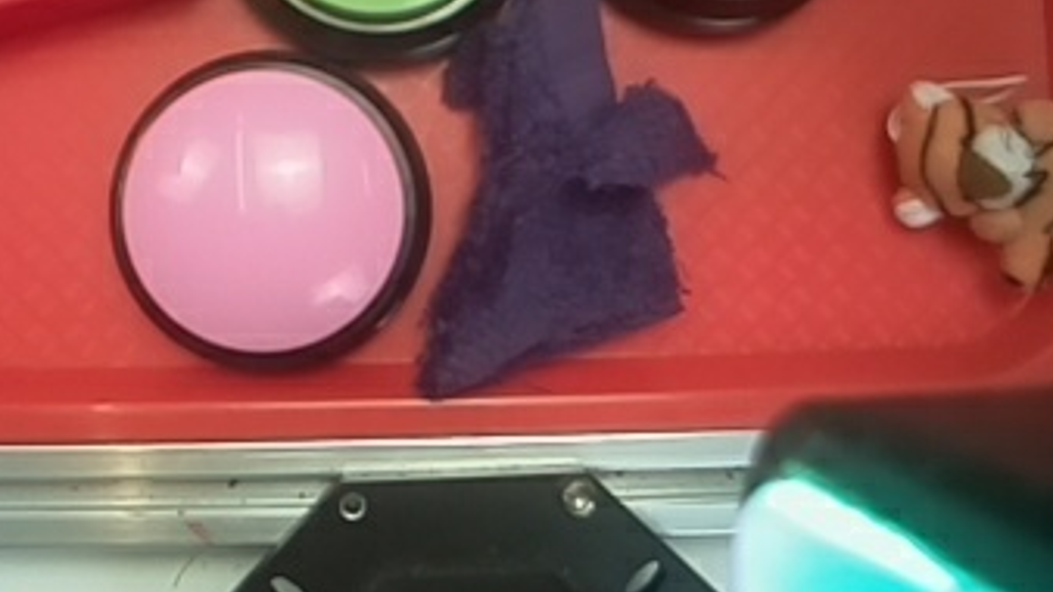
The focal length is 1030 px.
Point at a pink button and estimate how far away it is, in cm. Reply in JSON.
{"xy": [272, 207], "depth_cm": 26.0}
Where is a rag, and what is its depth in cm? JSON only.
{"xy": [568, 185], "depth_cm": 26.4}
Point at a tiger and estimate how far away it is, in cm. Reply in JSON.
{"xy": [1014, 169], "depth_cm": 26.1}
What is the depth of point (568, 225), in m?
0.269
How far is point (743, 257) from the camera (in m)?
0.291
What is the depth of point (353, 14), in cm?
26.7
